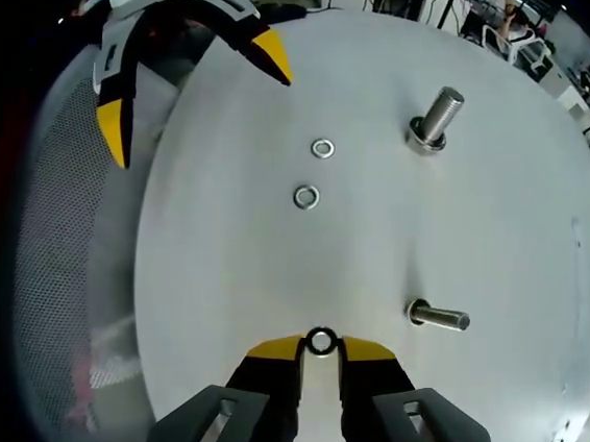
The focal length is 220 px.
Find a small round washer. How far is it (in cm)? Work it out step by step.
Pixel: (306, 195)
Edge pixels: (293, 197), (319, 197)
Size in the image = 319 - 293 = 26 px
Real size ≈ 1.9 cm
Depth = focal length * real size / size in the image = 220 * 1.9 / 26 = 16.1 cm
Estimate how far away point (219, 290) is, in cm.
14.7
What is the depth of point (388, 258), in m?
0.149
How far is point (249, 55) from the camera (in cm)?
12.0
